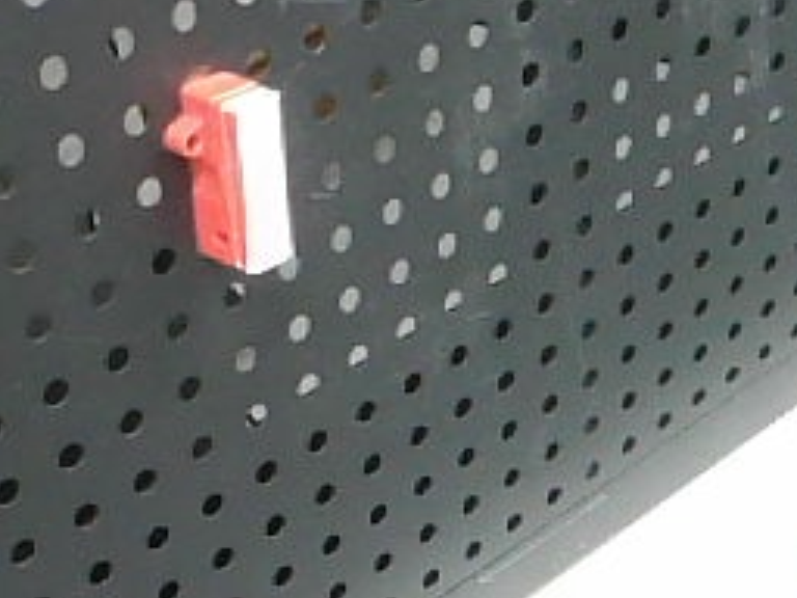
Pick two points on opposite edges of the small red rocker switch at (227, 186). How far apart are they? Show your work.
Physical size ≈ 4.0 cm
Edges: (218, 69), (235, 270)
Apparent size = √((235 - 218)² + (270 - 69)²) = 202 px
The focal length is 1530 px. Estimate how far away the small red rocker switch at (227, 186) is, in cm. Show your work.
Depth = focal length × physical size / apparent size = 1530 × 4.0 / 202 = 30.3 cm
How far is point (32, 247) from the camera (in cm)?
30.0
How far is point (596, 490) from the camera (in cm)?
44.9
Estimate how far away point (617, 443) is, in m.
0.448
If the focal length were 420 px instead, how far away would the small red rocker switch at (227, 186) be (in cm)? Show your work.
Depth = focal length × physical size / apparent size = 420 × 4.0 / 202 = 8.3 cm
